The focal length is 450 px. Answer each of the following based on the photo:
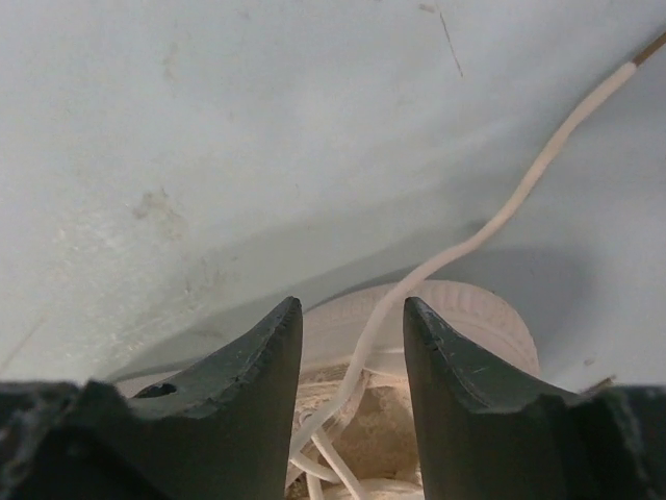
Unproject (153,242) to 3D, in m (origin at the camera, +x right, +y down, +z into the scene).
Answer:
(-0.085, -0.004, 0.216)

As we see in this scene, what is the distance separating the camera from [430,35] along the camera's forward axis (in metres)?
0.17

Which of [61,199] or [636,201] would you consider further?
[61,199]

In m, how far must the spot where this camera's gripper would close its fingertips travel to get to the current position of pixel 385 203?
0.06

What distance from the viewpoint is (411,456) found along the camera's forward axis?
201 mm

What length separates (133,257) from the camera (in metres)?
0.22

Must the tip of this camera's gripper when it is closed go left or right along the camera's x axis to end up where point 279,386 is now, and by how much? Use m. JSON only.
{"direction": "left", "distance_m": 0.018}

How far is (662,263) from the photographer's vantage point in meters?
0.19

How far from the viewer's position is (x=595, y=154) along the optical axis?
0.18 meters

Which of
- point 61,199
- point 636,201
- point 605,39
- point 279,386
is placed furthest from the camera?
point 61,199

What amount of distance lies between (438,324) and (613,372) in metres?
0.16

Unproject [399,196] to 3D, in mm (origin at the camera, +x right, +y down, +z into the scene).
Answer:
(29, -23, 195)

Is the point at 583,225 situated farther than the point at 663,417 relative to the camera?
Yes

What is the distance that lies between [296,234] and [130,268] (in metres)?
0.09

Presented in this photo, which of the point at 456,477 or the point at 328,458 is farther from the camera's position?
the point at 328,458

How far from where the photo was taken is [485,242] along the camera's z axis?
7.79 inches

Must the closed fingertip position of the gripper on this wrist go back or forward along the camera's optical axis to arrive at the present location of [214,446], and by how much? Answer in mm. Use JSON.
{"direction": "back", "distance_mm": 92}

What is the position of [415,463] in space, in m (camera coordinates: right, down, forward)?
(0.037, 0.095, 0.198)

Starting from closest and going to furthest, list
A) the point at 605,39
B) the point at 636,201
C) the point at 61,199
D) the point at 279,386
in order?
the point at 279,386, the point at 605,39, the point at 636,201, the point at 61,199

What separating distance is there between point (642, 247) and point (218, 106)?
0.19m

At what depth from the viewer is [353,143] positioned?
7.40 inches

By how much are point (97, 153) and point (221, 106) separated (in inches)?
2.44

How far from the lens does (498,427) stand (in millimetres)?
47

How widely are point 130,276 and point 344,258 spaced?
10.7 cm

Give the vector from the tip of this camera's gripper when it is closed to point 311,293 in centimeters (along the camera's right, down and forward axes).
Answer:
(-1.6, 0.3, 6.8)

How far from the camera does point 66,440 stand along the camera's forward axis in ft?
0.11

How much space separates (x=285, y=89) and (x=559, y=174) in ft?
0.39
